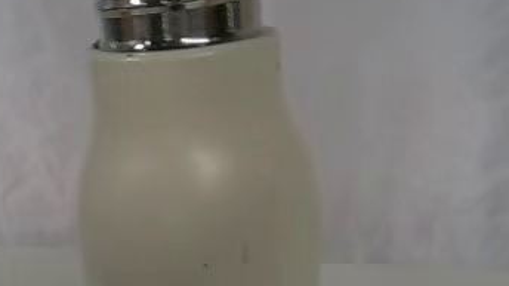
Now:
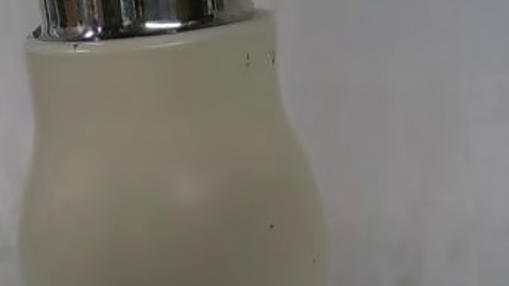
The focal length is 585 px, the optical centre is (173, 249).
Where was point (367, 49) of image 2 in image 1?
[337, 39]
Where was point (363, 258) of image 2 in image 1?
[336, 235]
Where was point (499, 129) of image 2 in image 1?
[458, 112]
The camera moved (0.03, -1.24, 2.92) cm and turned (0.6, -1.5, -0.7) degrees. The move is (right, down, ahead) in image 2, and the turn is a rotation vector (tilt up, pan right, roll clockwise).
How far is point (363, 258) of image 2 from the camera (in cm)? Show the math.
Same point in image 1: (336, 235)
Lens distortion: small
Corrected for the turn = (336, 235) rotated by (-0.6, 1.5, 0.7) degrees = (353, 243)
Disparity in y = 243 - 258 = -15 px
Pixels from centre = 243 - 249 = -6 px
Depth = (focal length × move down - pixels from centre × move ahead) / disparity = (585 × (-1.24) - (-6) × 2.92) / (-15) = (-725.4 - (-17.52)) / (-15) = -707.88 / (-15) = 47.2 cm
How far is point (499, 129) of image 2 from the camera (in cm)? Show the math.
Same point in image 1: (458, 112)
Lens distortion: small
Corrected for the turn = (458, 112) rotated by (-0.6, 1.5, 0.7) degrees = (478, 120)
Disparity in x = 478 - 499 = -21 px
Pixels from centre = 478 - 173 = 305 px
Depth = (focal length × move right - pixels from centre × move ahead) / disparity = (585 × 0.03 - 305 × 2.92) / (-21) = (17.55 - 890.6) / (-21) = -873.05 / (-21) = 41.6 cm
